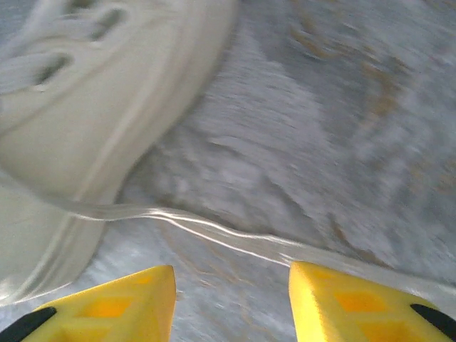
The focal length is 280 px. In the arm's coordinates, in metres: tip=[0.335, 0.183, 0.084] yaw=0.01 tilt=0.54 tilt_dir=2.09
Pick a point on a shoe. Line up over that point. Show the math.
Shoe: at (100, 75)
Going straight down, the gripper lands at: (265, 235)
Error right in the image ≈ -0.059 m
Error up in the image ≈ 0.080 m
Image right, in the arm's axes = (cos(yaw), sin(yaw)) = (cos(0.01), sin(0.01)) = (1.000, 0.010)
Image up, in the arm's axes = (-sin(yaw), cos(yaw)) = (-0.010, 1.000)
Move = error right * image right + error up * image up = -0.059 * (1.000, 0.010) + 0.080 * (-0.010, 1.000) = (-0.060, 0.079) m
Target = tip + move = (0.335, 0.183) + (-0.060, 0.079) = (0.275, 0.262) m
Distance to move = sqrt((-0.060)^2 + 0.079^2) = 0.099 m
Lined up already (within 0.02 m)? 0.099 >= 0.02, so no
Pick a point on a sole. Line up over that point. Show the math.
Sole: at (68, 254)
Going straight down, the gripper lands at: (265, 235)
Error right in the image ≈ -0.117 m
Error up in the image ≈ -0.011 m
Image right, in the arm's axes = (cos(yaw), sin(yaw)) = (cos(0.01), sin(0.01)) = (1.000, 0.010)
Image up, in the arm's axes = (-sin(yaw), cos(yaw)) = (-0.010, 1.000)
Move = error right * image right + error up * image up = -0.117 * (1.000, 0.010) + (-0.011) * (-0.010, 1.000) = (-0.117, -0.012) m
Target = tip + move = (0.335, 0.183) + (-0.117, -0.012) = (0.218, 0.171) m
Distance to move = sqrt((-0.117)^2 + (-0.012)^2) = 0.118 m
Lined up already (within 0.02 m)? 0.118 >= 0.02, so no
